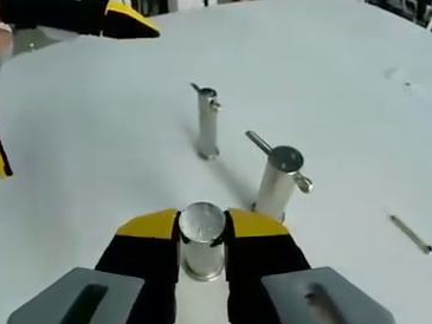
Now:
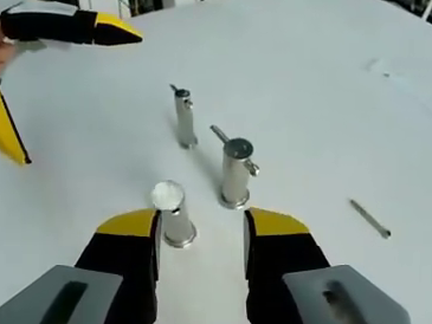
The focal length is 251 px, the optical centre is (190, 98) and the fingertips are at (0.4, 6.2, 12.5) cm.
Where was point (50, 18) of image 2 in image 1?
[54, 1]
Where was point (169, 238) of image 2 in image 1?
[192, 270]
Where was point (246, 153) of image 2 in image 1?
[296, 164]
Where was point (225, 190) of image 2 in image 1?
[259, 210]
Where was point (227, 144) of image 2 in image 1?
[271, 154]
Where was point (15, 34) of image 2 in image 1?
[12, 19]
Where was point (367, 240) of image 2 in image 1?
[407, 256]
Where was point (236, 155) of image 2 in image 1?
[283, 167]
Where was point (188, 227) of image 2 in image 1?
[216, 259]
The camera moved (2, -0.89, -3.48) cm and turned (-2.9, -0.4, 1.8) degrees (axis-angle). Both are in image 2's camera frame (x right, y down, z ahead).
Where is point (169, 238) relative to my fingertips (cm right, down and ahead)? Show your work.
Match in image 1: (192, 270)
Lens distortion: too large to triangulate
Estimated depth ≈ 16.3 cm
Right of the camera ≈ -1.5 cm
Down from the camera ≈ 10.2 cm
From the fingertips = (right, down, depth) - fingertips = (-1.5, 10.2, 16.3) - (0.4, 6.2, 12.5) = (-1.9, 4.0, 3.8) cm
Would the fingertips close on that exact spot? no
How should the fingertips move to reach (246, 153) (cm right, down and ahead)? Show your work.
Match in image 1: (296, 164)
Lens distortion: too large to triangulate
Estimated depth ≈ 15.2 cm
Right of the camera = (x - centre x) · depth / focal length = (246 - 190) · 15.2 / 251 = 3.4 cm
Down from the camera = (y - centre y) · depth / focal length = (153 - 98) · 15.2 / 251 = 3.3 cm
From the fingertips = (right, down, depth) - fingertips = (3.4, 3.3, 15.2) - (0.4, 6.2, 12.5) = (3.0, -2.9, 2.7) cm
Would the fingertips close on that exact spot? no
